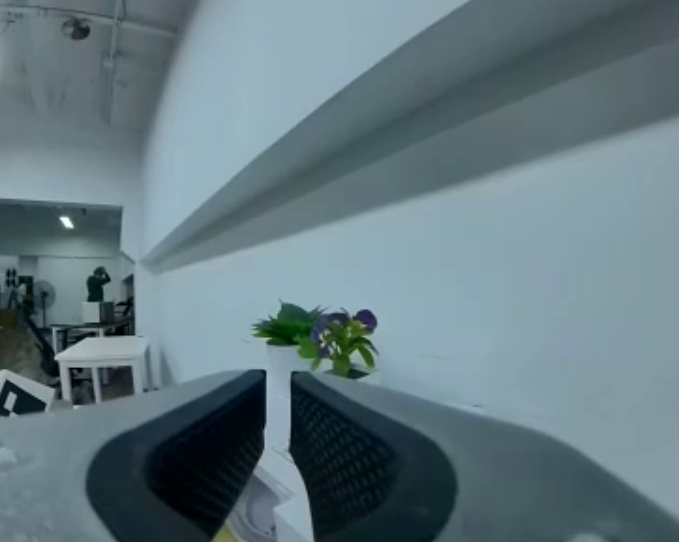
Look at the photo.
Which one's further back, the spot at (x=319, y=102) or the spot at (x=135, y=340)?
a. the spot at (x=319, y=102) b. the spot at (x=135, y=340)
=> b. the spot at (x=135, y=340)
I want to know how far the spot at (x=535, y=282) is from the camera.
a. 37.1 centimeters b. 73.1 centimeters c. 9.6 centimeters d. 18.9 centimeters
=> a. 37.1 centimeters
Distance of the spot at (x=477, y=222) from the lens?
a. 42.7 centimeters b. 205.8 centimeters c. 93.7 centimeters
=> a. 42.7 centimeters
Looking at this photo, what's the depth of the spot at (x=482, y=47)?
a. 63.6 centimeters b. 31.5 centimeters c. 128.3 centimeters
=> b. 31.5 centimeters
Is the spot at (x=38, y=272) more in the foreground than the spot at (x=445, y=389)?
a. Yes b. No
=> b. No
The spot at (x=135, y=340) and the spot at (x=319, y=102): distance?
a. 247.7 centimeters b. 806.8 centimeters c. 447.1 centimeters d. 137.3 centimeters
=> a. 247.7 centimeters
